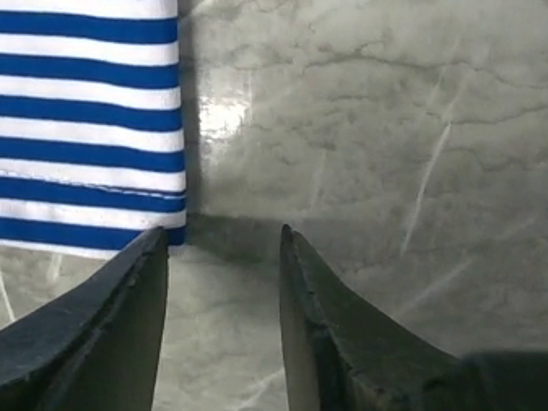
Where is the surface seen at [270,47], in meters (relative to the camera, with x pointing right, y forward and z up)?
(-0.001, 0.136, 0.034)

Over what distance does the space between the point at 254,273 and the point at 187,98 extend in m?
0.046

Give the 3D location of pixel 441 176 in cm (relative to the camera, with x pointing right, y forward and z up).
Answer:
(3.6, 13.9, 0.6)

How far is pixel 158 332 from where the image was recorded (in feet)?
0.473

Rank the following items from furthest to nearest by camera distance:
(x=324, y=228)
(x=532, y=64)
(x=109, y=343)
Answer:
(x=324, y=228)
(x=532, y=64)
(x=109, y=343)

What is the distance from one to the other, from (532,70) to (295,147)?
0.051 meters

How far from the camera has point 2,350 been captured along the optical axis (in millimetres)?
81

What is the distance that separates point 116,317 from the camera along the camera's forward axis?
98 millimetres

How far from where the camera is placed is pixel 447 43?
0.128m

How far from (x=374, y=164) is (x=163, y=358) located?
80 mm

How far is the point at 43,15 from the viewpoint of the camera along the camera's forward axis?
13.6 cm

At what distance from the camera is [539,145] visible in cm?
13.2

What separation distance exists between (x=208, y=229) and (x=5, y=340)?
7.5 cm

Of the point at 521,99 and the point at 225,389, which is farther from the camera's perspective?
the point at 225,389

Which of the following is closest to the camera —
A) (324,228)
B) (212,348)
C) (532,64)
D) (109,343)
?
(109,343)

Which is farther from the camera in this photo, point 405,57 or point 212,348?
point 212,348

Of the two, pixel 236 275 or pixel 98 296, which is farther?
pixel 236 275

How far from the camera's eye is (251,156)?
0.147 meters

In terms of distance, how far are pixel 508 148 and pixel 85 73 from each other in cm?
9.2

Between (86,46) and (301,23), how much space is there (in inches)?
1.86

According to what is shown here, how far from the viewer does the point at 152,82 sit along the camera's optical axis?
137mm

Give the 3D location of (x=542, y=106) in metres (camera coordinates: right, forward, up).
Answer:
(0.054, 0.129, 0.020)

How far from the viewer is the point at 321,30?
5.21 inches
